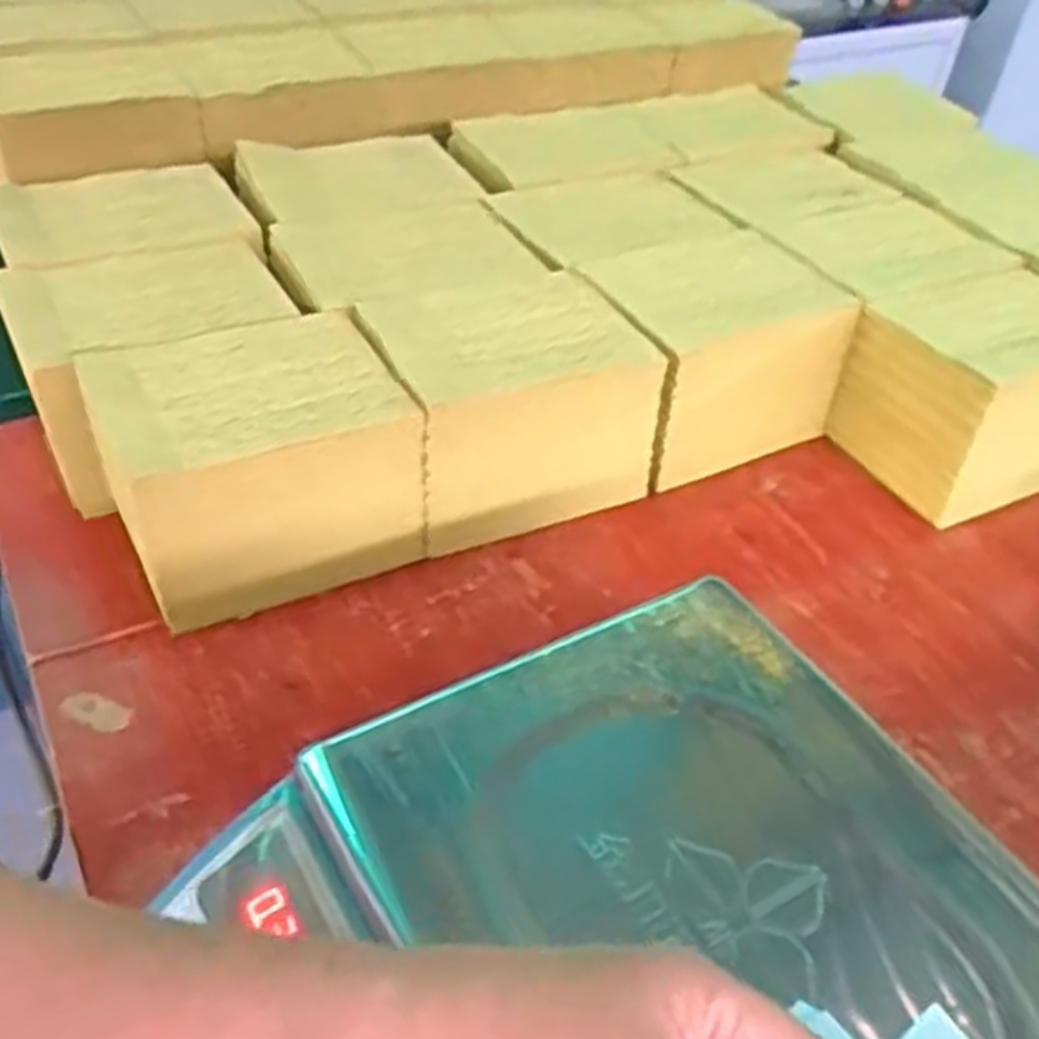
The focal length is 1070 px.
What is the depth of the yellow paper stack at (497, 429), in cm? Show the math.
Endpoints: (426, 429), (665, 358)
Actual span ≈ 16.4 cm
Span in the image = √((665 - 426)² + (429 - 358)²) = 249 px
Depth = focal length × actual span / span in the image = 1070 × 16.4 / 249 = 70.5 cm
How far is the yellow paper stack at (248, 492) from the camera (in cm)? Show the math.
Endpoints: (115, 499), (422, 412)
Actual span ≈ 19.0 cm
Span in the image = √((422 - 115)² + (499 - 412)²) = 319 px
Depth = focal length × actual span / span in the image = 1070 × 19.0 / 319 = 63.7 cm
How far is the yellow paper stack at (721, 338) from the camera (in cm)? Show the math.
Endpoints: (579, 269), (820, 433)
Actual span ≈ 20.7 cm
Span in the image = √((820 - 579)² + (433 - 269)²) = 292 px
Depth = focal length × actual span / span in the image = 1070 × 20.7 / 292 = 75.9 cm
